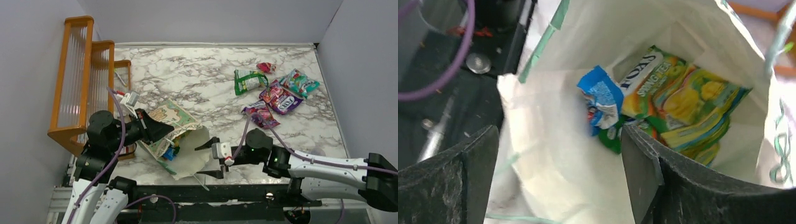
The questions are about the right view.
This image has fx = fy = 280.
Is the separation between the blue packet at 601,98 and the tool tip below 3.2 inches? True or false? false
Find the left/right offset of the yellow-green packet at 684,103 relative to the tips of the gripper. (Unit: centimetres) right: 15.1
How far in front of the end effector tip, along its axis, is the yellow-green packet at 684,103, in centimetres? 13.4
